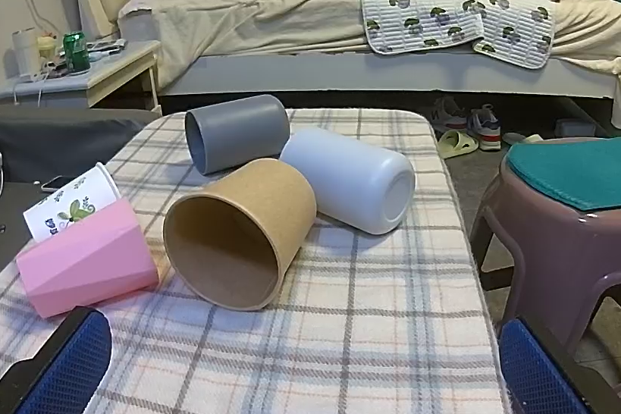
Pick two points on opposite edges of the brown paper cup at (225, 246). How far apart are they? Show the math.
Actual size: about 11.0 cm
Opposite edges: (201, 296), (268, 158)
Size in the image = sqrt((268 - 201)^2 + (296 - 158)^2) = 153 px
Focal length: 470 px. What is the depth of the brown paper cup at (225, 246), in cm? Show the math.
Distance = focal length * actual size / size in the image = 470 * 11.0 / 153 = 33.8 cm
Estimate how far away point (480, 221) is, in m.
0.664
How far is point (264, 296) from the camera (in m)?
0.308
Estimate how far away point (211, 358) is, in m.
0.269
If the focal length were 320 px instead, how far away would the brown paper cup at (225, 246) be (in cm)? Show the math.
Distance = focal length * actual size / size in the image = 320 * 11.0 / 153 = 23.0 cm
